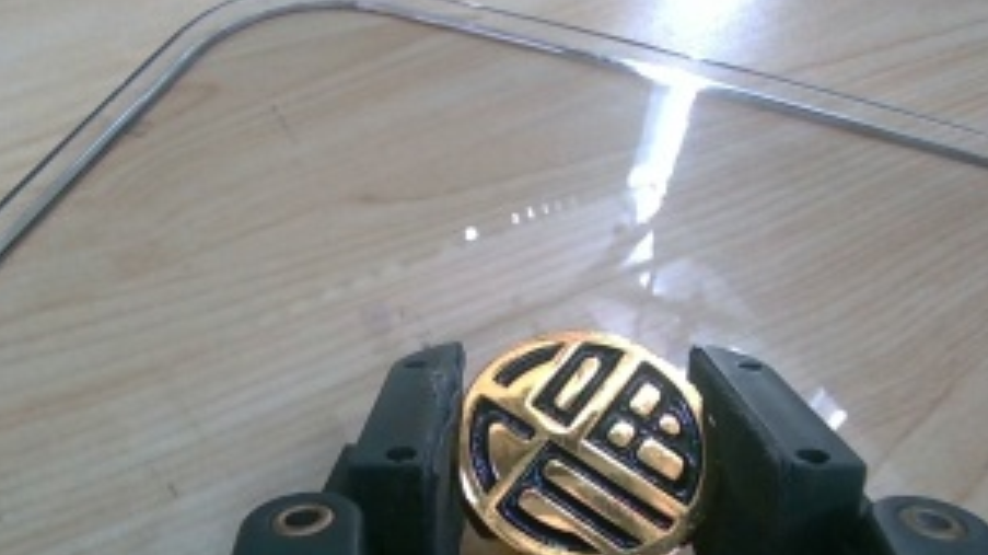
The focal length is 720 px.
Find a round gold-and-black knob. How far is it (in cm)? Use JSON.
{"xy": [585, 458], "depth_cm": 8.5}
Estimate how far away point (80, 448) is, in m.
0.12
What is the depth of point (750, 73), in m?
0.18
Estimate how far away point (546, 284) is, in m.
0.14
